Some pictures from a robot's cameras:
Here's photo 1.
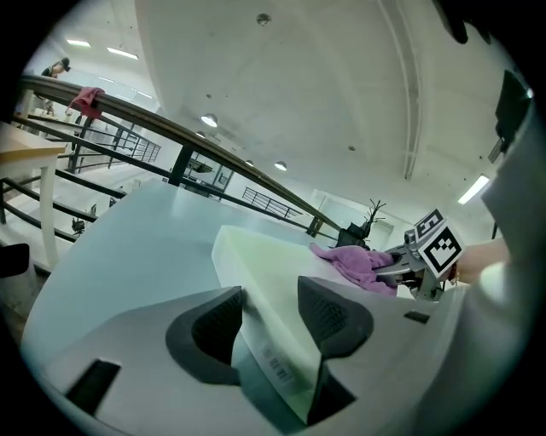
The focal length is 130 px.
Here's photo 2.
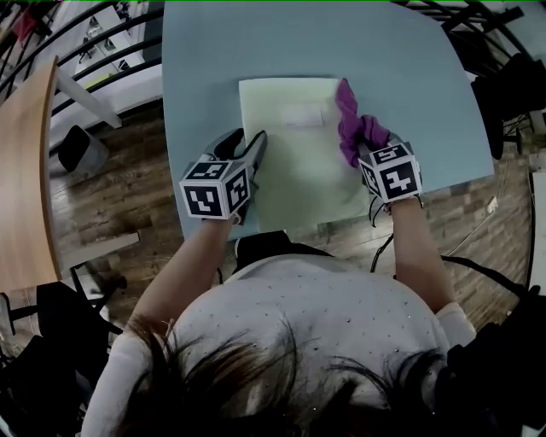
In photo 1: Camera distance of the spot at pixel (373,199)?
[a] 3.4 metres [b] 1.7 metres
[a]
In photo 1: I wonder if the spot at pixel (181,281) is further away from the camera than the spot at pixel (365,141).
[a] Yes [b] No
[b]
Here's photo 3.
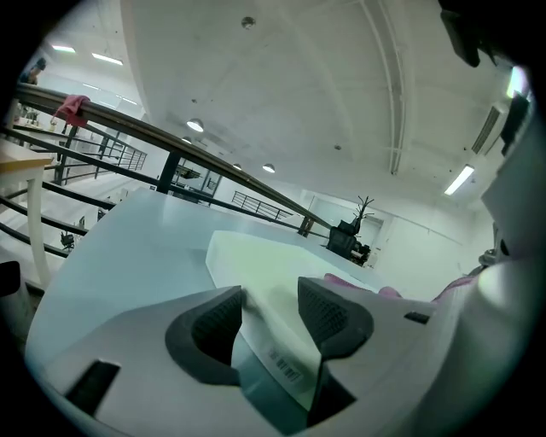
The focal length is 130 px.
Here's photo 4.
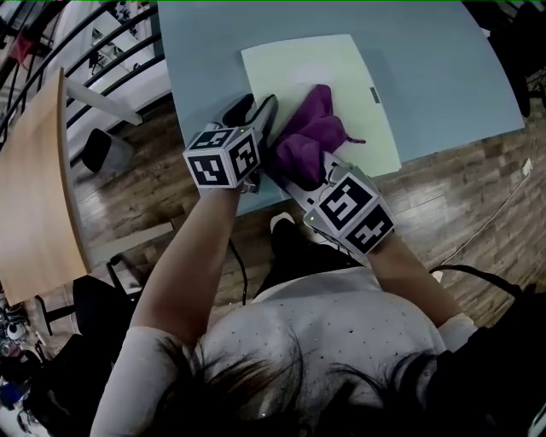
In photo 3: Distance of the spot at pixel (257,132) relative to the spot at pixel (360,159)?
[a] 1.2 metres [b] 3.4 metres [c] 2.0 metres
[b]
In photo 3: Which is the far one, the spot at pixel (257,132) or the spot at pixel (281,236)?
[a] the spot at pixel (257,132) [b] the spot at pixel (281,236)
[a]
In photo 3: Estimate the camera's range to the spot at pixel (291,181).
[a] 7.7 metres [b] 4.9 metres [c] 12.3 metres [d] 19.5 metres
[b]
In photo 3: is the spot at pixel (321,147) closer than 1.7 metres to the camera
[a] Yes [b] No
[b]
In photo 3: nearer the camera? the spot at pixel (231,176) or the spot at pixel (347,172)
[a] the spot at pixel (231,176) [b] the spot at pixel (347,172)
[a]
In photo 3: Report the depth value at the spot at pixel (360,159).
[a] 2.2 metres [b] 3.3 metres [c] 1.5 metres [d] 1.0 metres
[b]
